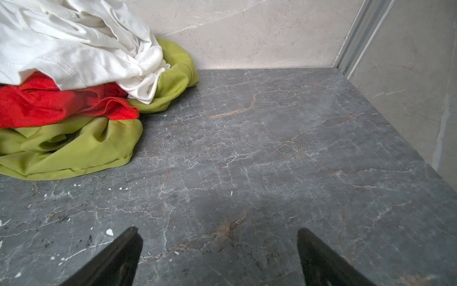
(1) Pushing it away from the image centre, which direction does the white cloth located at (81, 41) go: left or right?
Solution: left
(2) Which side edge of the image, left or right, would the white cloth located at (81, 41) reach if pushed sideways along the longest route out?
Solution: right
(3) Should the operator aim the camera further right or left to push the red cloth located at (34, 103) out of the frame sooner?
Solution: right
